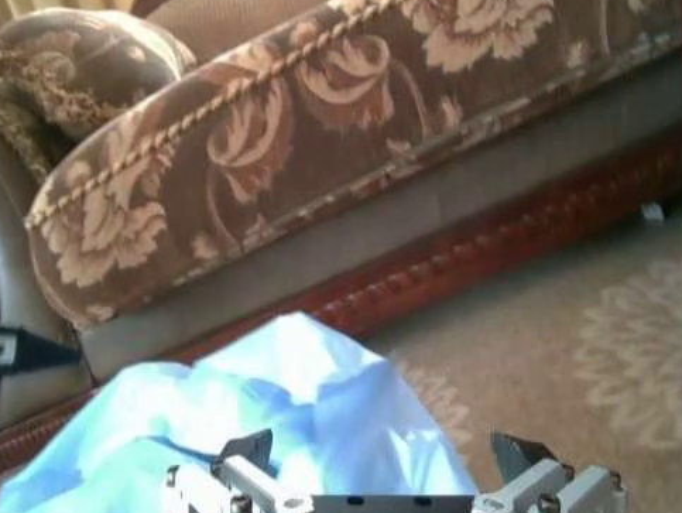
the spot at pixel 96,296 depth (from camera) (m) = 0.722
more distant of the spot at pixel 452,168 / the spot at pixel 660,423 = spot at pixel 452,168
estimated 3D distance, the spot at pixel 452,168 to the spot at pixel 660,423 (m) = 0.401
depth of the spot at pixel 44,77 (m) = 0.806
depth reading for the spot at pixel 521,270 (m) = 0.929
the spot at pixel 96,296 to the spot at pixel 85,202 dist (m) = 0.108
